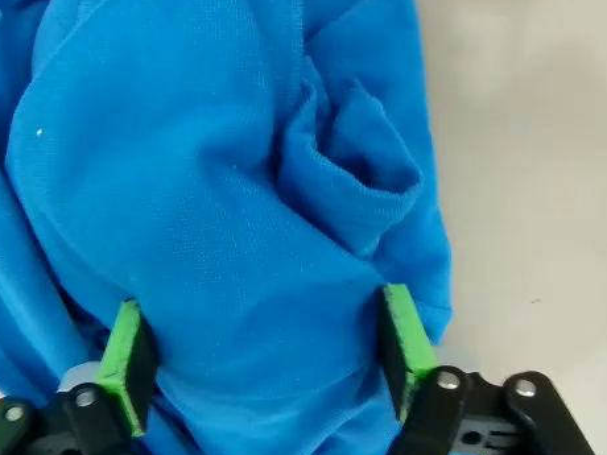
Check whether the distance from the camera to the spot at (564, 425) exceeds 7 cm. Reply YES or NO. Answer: YES
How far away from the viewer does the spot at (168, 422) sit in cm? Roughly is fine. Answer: 15 cm
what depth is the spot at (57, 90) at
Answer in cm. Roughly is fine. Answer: 10 cm
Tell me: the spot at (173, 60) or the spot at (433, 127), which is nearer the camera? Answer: the spot at (173, 60)
